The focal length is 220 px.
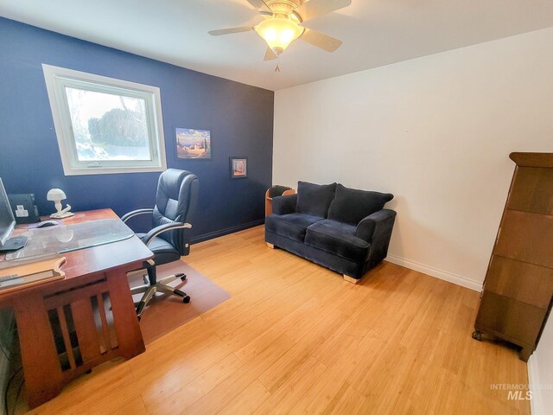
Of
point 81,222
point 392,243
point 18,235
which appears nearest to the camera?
point 18,235

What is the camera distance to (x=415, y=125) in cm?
245

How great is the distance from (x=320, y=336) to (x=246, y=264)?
1250mm

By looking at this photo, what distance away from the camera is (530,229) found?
1403 mm

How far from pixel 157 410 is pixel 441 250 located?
2.85 meters

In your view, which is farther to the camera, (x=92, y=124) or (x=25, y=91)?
(x=92, y=124)

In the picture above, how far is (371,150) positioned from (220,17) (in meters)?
2.14

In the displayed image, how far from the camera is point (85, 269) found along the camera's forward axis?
3.86 ft

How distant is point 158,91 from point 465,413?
12.5 feet

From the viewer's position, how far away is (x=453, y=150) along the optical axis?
88.1 inches

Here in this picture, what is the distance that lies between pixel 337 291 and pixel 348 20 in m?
2.34

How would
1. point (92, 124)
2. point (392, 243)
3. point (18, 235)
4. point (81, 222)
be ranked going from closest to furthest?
point (18, 235)
point (81, 222)
point (92, 124)
point (392, 243)

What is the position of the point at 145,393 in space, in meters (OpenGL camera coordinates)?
(-0.75, -1.06, -1.24)

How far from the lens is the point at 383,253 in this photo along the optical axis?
2715 mm

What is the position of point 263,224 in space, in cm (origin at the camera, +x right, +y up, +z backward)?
(-26, -33, -421)

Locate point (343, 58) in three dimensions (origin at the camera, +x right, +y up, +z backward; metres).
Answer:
(0.73, 1.62, -2.38)

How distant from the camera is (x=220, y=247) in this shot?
3143mm

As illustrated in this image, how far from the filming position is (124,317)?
140 centimetres

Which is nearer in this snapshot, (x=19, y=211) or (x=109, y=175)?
(x=19, y=211)

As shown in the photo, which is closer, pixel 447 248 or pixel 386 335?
pixel 386 335

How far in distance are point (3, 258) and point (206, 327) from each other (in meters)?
1.29

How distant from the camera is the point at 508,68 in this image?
189cm

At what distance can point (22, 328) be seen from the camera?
1095 millimetres
